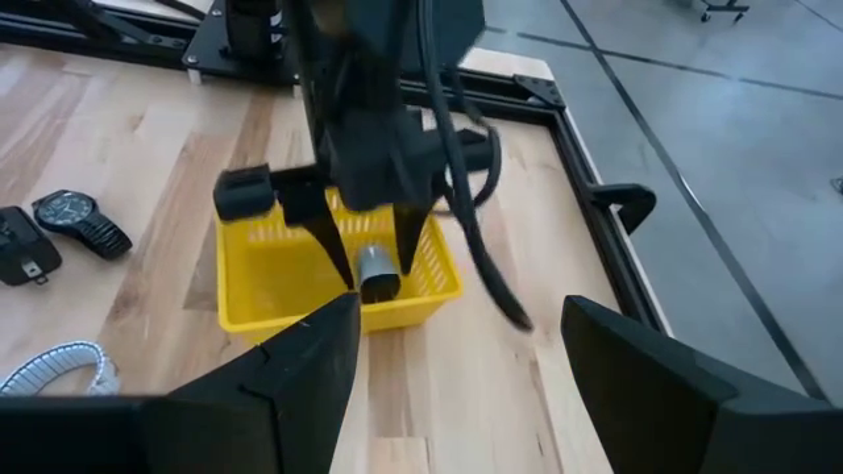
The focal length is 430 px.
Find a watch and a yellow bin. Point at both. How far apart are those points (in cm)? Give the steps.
Watch: at (69, 216), depth ≈ 30.5 cm
Yellow bin: at (279, 278), depth ≈ 33.0 cm
Gap in the image plane ≈ 15.1 cm
Depth gap = 33.0 − 30.5 = 2.5 cm
Distance = √(gap in the image plane² + depth gap²) = √(15.1² + 2.5²) = 15.3 cm
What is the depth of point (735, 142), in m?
2.63
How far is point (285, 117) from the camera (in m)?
0.45
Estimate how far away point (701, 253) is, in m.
1.89
